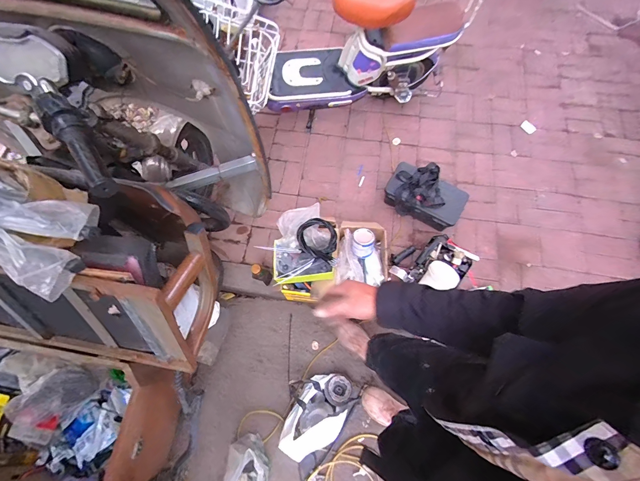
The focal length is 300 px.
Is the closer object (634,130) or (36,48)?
(36,48)

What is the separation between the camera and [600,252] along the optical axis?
1387 mm

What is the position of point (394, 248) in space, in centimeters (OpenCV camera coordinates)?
(35.5, 4.0, 142.7)

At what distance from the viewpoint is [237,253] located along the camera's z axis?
1445 millimetres

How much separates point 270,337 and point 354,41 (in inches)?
53.13

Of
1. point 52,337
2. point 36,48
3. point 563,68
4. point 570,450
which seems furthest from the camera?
point 563,68

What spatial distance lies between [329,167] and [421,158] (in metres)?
0.506

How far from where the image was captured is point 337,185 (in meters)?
1.593

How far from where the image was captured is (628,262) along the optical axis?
1.343 m

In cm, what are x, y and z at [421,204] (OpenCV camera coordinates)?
(46.1, -16.3, 136.1)

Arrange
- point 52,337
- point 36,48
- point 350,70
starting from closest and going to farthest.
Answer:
point 36,48
point 52,337
point 350,70

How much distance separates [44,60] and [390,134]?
1.461m

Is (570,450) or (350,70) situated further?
(350,70)

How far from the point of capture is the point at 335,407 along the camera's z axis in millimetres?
1247

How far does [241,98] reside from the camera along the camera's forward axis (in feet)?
2.062

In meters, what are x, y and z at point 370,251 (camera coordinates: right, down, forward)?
(0.207, 0.045, 1.212)

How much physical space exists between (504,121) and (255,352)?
1.832 metres

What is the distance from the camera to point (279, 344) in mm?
1395

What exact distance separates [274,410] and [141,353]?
73.8cm

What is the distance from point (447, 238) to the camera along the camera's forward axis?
4.557ft

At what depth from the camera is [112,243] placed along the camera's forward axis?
25.08 inches

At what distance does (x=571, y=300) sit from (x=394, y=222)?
113.9 centimetres

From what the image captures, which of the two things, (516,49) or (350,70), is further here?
(516,49)
